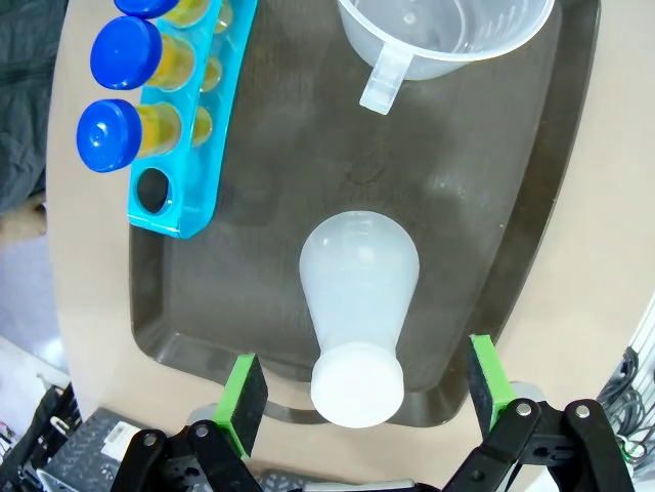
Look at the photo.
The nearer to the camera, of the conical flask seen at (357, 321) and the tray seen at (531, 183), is the conical flask.
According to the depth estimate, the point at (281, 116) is 23.8 centimeters from the camera.
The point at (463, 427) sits 33.3 centimeters from the camera.
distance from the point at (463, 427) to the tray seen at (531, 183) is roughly 24.8 centimeters
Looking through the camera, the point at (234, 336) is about 30.6 centimeters away.
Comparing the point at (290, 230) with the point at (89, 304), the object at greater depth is the point at (89, 304).
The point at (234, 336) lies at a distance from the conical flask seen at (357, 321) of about 17.7 centimeters.
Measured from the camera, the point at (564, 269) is 26.5 centimeters away.
